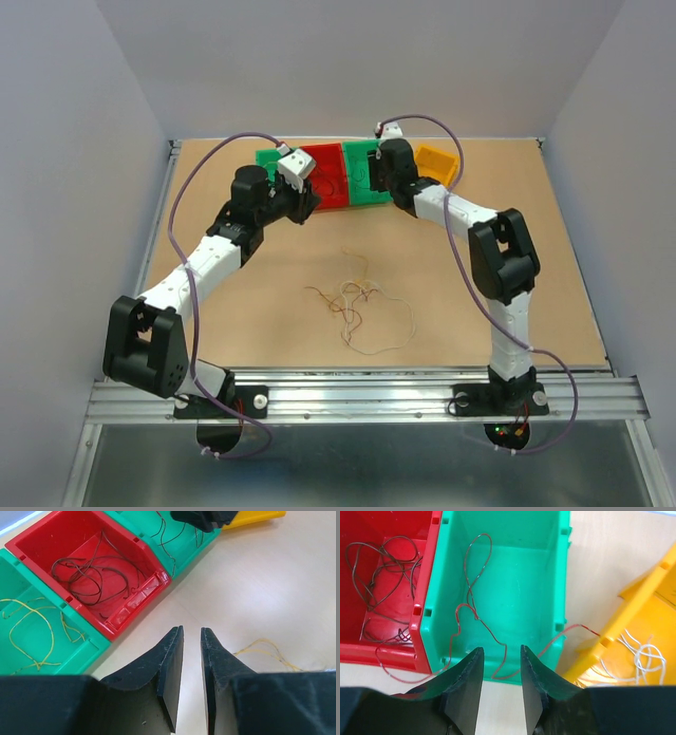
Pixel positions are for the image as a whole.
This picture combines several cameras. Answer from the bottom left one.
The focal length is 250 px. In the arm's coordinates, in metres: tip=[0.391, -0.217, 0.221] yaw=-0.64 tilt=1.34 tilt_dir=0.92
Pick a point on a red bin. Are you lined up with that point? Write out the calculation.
Red bin: at (36, 538)
Going straight down, the gripper lands at: (193, 681)
Error right in the image ≈ -0.214 m
Error up in the image ≈ 0.175 m
Image right, in the arm's axes = (cos(yaw), sin(yaw)) = (cos(-0.64), sin(-0.64)) = (0.802, -0.597)
Image up, in the arm's axes = (-sin(yaw), cos(yaw)) = (0.597, 0.802)
Move = error right × image right + error up × image up = -0.214 × (0.802, -0.597) + 0.175 × (0.597, 0.802) = (-0.067, 0.268) m
Target = tip + move = (0.391, -0.217) + (-0.067, 0.268) = (0.324, 0.051) m
Length of the move = √((-0.067)² + 0.268²) = 0.276 m
Lined up (within 0.02 m)? 0.276 ≥ 0.02, so no
